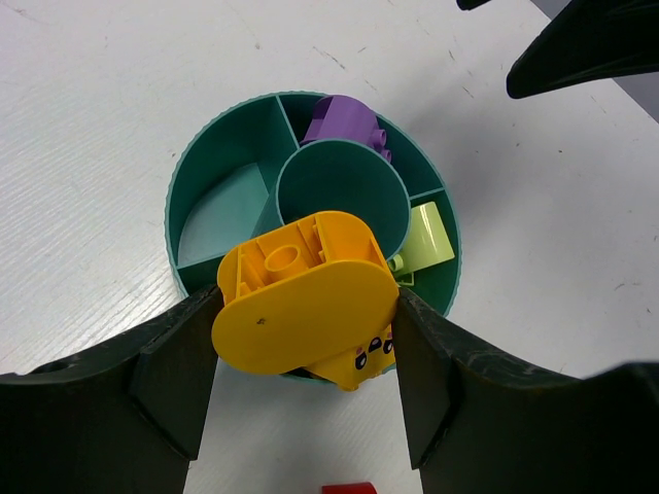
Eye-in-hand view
quick check: the surface at (161, 347) or the surface at (645, 219) closer to cam?
Answer: The surface at (161, 347)
quick check: the surface at (143, 23) or the surface at (160, 464) closer to cam?
Answer: The surface at (160, 464)
quick check: the surface at (232, 399) or the surface at (237, 79) closer to cam?
Answer: The surface at (232, 399)
Looking at this photo, what's the depth of the surface at (616, 337)? [centimeters] No need to be exact. Don't use digits.
Answer: Thirty-five centimetres
How far is the surface at (232, 399) away from the surface at (143, 23)? [centimeters] No need to be exact. Don't use digits.
Answer: Twenty-eight centimetres
How far apart are the surface at (160, 464) and the surface at (616, 337) in real space, point to point? [centimeters] No need to be exact. Don't use digits.
Answer: Thirty-nine centimetres
How far is it from the surface at (645, 219) over to the surface at (237, 79)? [centimeters] No need to be exact. Don't use digits.
Answer: Forty-two centimetres
